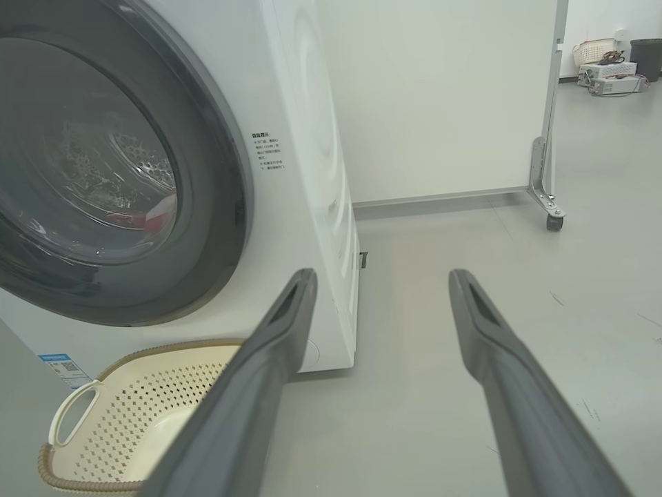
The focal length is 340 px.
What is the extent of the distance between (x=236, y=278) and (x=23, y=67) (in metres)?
0.352

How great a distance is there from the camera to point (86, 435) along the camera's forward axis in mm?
516

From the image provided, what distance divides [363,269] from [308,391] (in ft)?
1.337

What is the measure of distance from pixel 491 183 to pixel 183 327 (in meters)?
0.954

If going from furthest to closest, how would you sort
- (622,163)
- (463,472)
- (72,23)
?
(622,163) > (463,472) > (72,23)

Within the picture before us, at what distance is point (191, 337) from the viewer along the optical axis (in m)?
0.600

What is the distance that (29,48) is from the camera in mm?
410

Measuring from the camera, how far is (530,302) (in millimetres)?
711

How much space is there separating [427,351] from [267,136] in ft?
1.623

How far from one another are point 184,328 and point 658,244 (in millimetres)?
1134

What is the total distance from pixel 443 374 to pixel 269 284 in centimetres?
36.2

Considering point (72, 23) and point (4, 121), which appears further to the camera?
point (4, 121)

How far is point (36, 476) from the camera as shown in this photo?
1.921ft

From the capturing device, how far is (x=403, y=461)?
0.480m

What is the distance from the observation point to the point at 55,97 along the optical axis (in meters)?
0.461

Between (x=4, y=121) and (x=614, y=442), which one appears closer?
(x=614, y=442)

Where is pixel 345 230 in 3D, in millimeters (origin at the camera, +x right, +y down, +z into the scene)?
(31, -39, 756)

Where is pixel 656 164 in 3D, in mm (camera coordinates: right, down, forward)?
(1284, -339, 1195)

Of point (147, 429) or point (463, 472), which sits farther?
point (147, 429)

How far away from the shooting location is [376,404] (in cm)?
57.8

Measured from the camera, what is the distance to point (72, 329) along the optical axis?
61.1cm

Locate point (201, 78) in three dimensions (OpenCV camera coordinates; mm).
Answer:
(-137, -180, 386)

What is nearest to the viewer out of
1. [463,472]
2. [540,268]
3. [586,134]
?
[463,472]
